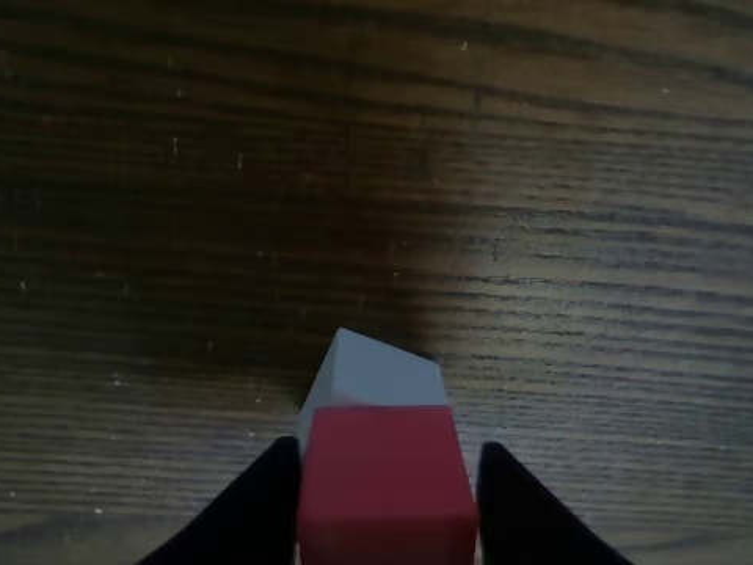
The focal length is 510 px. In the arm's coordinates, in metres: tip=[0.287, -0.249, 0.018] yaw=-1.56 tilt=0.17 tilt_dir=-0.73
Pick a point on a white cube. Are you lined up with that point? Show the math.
White cube: at (381, 374)
Spot straight below the gripper: (377, 389)
Gap right in the image ≈ 0.000 m
Gap up in the image ≈ 0.011 m
Image right, in the arm's axes = (cos(yaw), sin(yaw)) = (cos(-1.56), sin(-1.56)) = (0.011, -1.000)
Image up, in the arm's axes = (-sin(yaw), cos(yaw)) = (1.000, 0.011)
Move = gap right × image right + gap up × image up = 0.000 × (0.011, -1.000) + 0.011 × (1.000, 0.011) = (0.011, 0.000) m
Target = tip + move = (0.287, -0.249) + (0.011, 0.000) = (0.298, -0.249) m
Length of the move = √(0.011² + 0.000²) = 0.011 m
Lined up (within 0.02 m)? 0.011 < 0.02, so yes
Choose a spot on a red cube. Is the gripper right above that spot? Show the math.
Red cube: at (381, 495)
Spot straight below the gripper: (377, 389)
Gap right in the image ≈ -0.002 m
Gap up in the image ≈ 0.012 m, ignoring height (the point only appears below the landing spot because of the viewpoint)
Image right, in the arm's axes = (cos(yaw), sin(yaw)) = (cos(-1.56), sin(-1.56)) = (0.011, -1.000)
Image up, in the arm's axes = (-sin(yaw), cos(yaw)) = (1.000, 0.011)
Move = gap right × image right + gap up × image up = -0.002 × (0.011, -1.000) + 0.012 × (1.000, 0.011) = (0.012, 0.002) m
Target = tip + move = (0.287, -0.249) + (0.012, 0.002) = (0.299, -0.247) m
Length of the move = √(0.012² + 0.002²) = 0.012 m
Lined up (within 0.02 m)? 0.012 < 0.02, so yes
